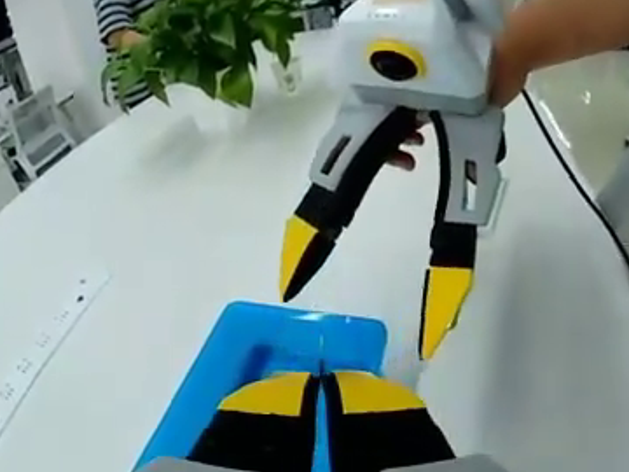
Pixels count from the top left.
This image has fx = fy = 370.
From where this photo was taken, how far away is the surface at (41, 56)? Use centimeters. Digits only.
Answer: 230.3
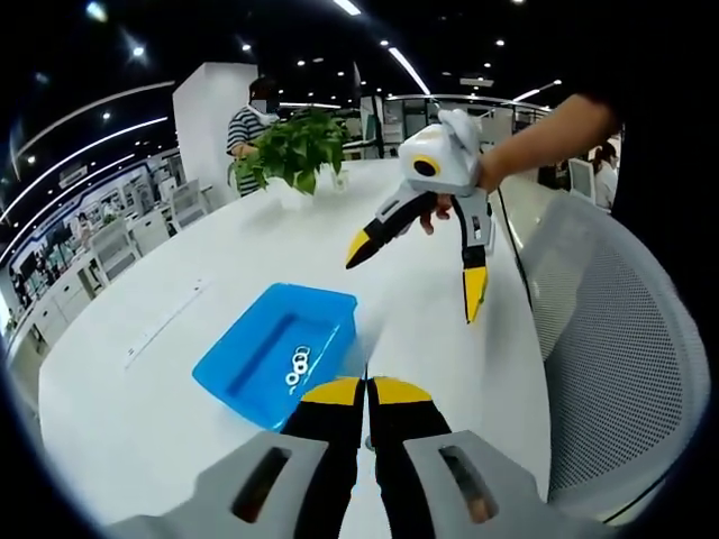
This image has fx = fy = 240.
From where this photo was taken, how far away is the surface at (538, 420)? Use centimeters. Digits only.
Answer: 14.7
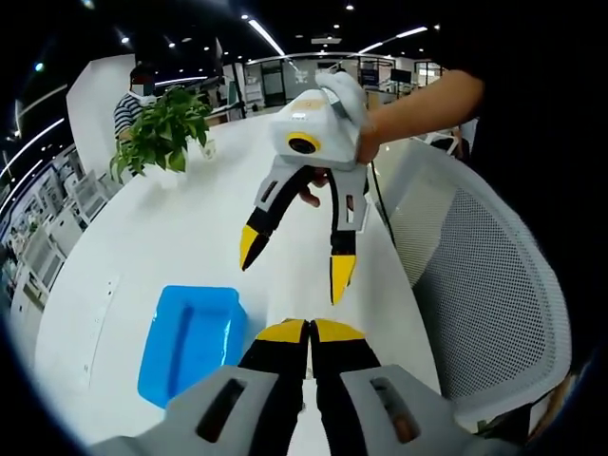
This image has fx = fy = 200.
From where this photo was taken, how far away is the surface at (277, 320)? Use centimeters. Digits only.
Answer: 23.9
